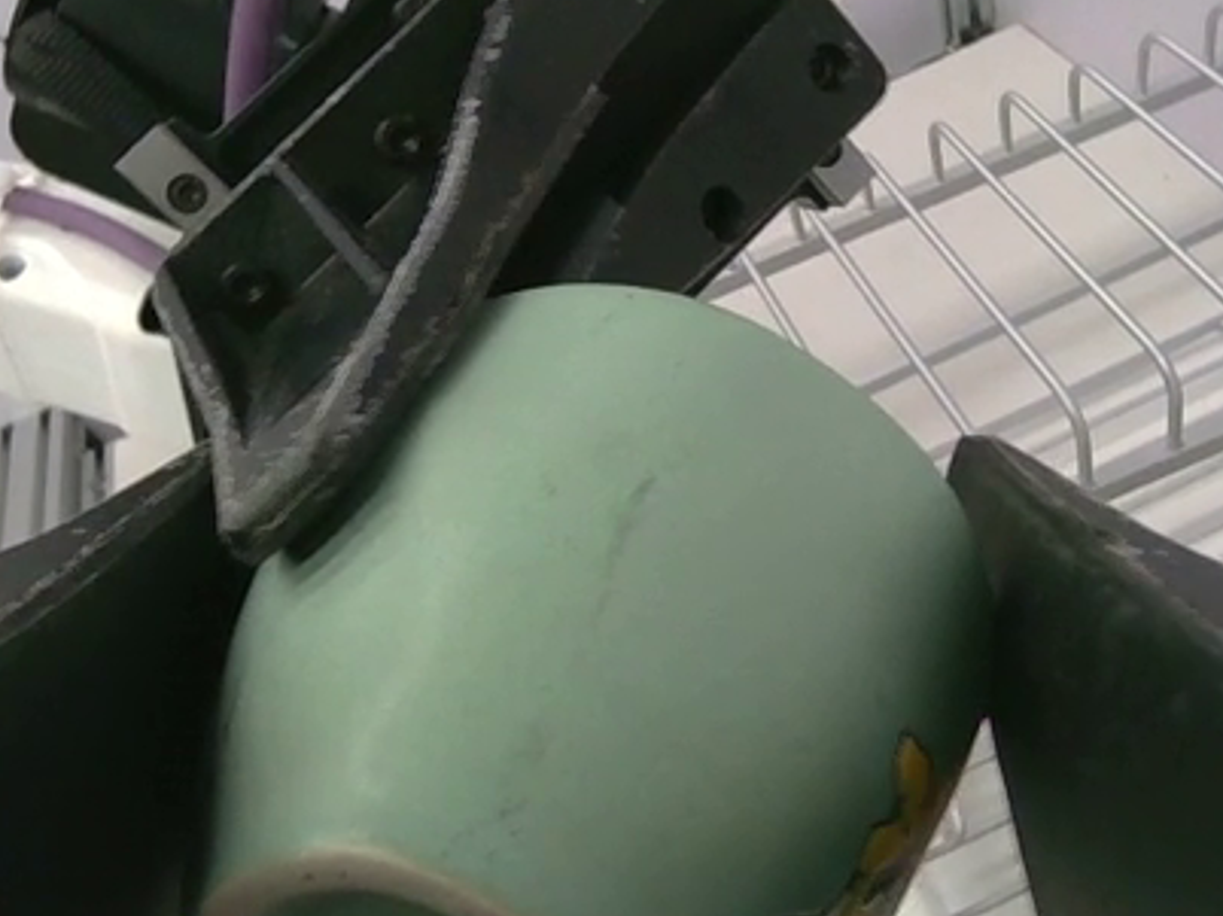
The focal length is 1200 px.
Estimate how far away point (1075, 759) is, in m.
0.11
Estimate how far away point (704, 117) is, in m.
0.17
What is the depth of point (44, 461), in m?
0.82
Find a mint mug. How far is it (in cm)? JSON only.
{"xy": [597, 734], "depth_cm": 9.0}
